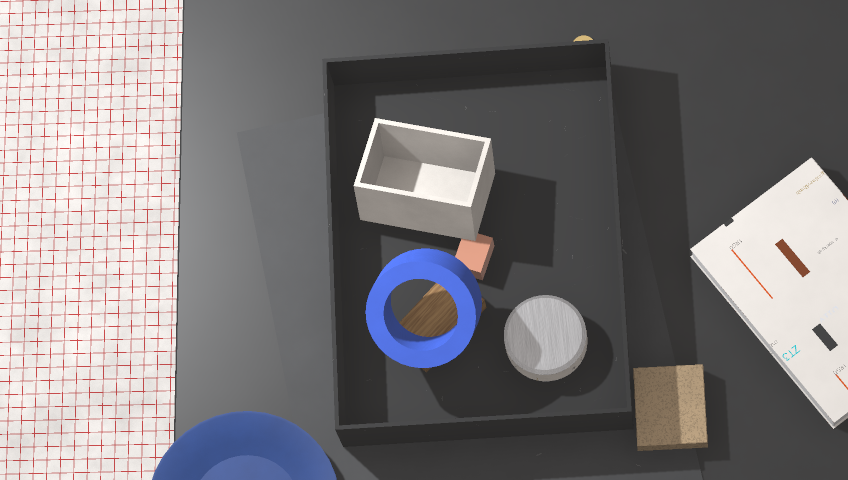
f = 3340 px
Is distance camera to the bin seen at (424, 179) smaller than 2 meters? (yes/no) Answer: no
Guess how far the can seen at (545, 338) is from the lens. Answer in metres. Just the number. Answer: 3.42
Let me know the depth of the spot at (784, 342). Answer in metres. Just the number. Answer: 3.41
From where this photo was taken, how far away is the block seen at (476, 254) (metres)? Just the number. Answer: 3.46
